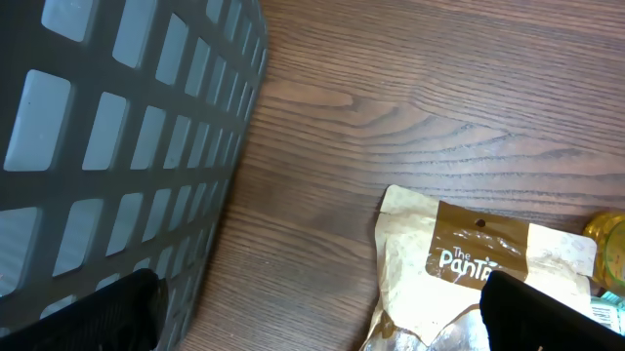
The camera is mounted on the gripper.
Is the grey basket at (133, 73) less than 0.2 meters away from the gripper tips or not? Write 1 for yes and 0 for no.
1
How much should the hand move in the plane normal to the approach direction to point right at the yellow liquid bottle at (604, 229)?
It's 21.4 centimeters to the right and 6.4 centimeters down.
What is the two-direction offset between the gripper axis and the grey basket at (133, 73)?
Aligning the claw with the grey basket at (133, 73) in the tool frame takes 6.5 centimeters to the left and 5.5 centimeters up.
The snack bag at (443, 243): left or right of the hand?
I'm going with right.
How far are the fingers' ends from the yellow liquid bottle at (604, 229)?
Approximately 25.3 centimeters.
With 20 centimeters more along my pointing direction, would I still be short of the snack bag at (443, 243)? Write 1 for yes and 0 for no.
0
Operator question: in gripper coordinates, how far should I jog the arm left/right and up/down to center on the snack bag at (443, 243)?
In the tool frame, pointing the fingers straight at the snack bag at (443, 243) calls for a shift of 9.9 centimeters to the right and 7.9 centimeters down.
